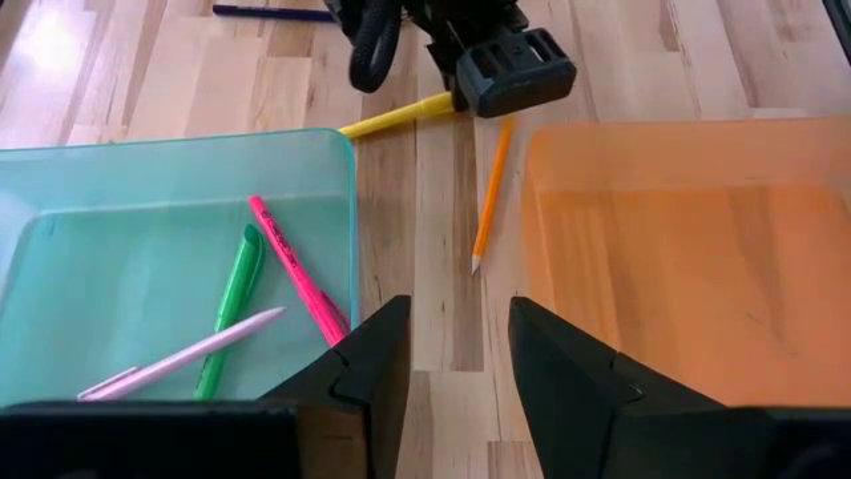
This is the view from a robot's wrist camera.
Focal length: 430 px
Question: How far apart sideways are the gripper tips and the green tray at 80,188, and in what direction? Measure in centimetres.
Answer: 25.0 centimetres to the left

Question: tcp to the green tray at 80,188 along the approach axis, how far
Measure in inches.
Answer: Around 7.5 inches

